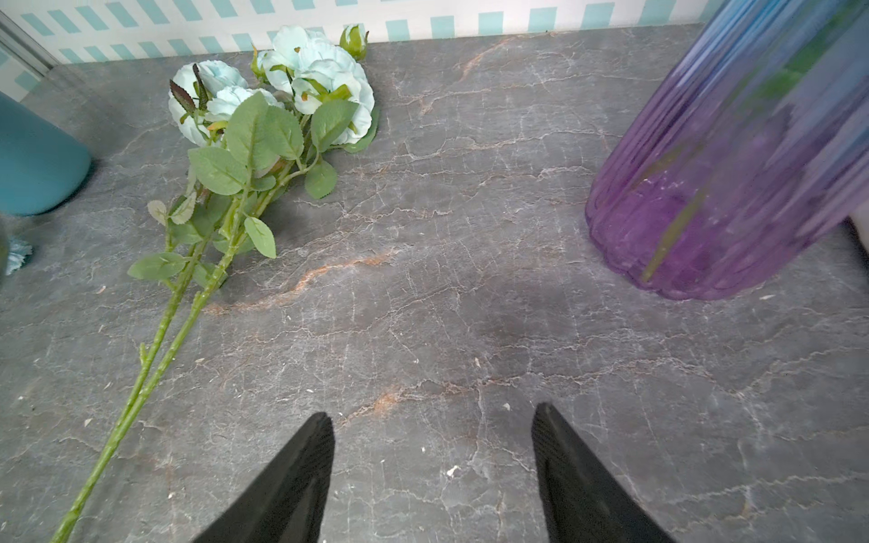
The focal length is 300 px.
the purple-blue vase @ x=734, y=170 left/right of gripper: right
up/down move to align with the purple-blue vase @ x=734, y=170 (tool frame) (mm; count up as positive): 61
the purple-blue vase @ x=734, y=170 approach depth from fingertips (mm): 79
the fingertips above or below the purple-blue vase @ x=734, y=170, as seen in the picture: below
